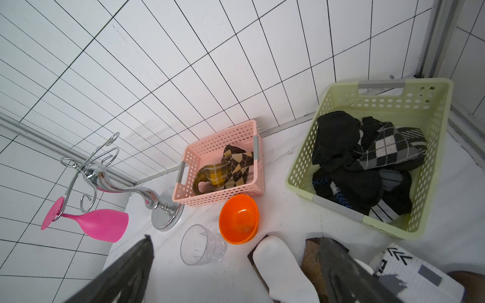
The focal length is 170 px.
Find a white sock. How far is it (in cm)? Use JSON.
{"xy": [292, 288], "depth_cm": 29.3}
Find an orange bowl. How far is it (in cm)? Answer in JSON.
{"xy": [240, 212], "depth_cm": 45.9}
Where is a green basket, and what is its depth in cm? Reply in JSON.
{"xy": [420, 108], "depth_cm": 36.5}
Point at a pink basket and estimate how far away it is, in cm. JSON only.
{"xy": [202, 153], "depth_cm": 67.0}
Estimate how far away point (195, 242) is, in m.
0.445
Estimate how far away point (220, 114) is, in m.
0.566
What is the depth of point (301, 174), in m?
0.414
